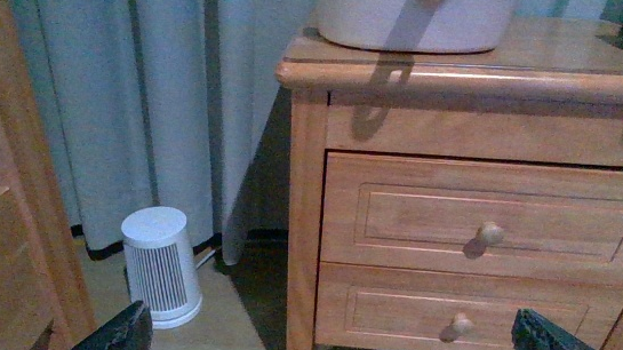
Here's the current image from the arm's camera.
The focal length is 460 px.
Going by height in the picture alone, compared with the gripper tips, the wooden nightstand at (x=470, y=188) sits higher.
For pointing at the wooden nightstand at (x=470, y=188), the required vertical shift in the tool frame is down.
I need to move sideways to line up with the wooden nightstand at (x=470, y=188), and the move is 181 mm to the right.
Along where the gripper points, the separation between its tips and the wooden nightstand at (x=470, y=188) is 359 mm.
